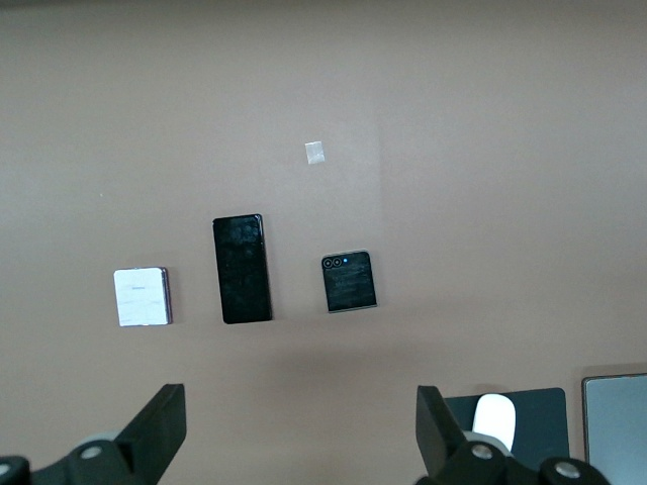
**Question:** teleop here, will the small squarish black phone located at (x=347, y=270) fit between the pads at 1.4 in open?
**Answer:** No

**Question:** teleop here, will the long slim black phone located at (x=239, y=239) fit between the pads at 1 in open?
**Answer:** No

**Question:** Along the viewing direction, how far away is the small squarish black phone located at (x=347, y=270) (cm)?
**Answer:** 56.9 cm

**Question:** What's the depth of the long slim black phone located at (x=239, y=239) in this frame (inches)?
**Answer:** 22.4 in

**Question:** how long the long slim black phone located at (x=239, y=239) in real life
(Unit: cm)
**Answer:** 15.3 cm

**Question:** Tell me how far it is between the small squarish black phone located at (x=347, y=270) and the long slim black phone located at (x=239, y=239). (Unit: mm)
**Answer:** 163 mm

